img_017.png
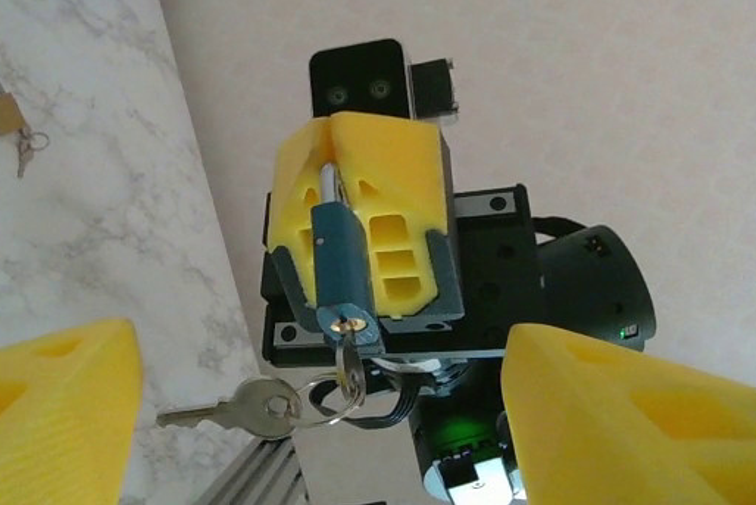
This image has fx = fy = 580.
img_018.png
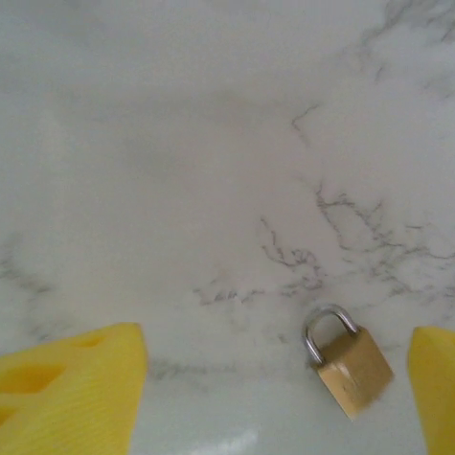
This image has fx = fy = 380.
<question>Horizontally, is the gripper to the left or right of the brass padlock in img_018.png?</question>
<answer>Left.</answer>
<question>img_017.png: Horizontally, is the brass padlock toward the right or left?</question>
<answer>Left.</answer>
